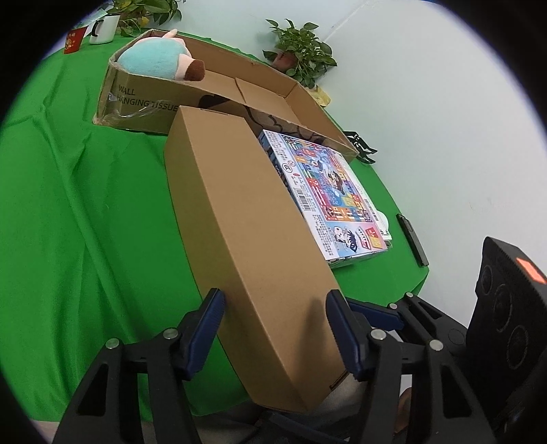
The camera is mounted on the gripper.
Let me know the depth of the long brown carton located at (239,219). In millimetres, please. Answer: roughly 136 mm
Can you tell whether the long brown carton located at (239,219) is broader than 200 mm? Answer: no
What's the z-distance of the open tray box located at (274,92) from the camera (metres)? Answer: roughly 0.518 m
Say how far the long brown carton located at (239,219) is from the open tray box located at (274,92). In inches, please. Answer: roughly 22.2 in
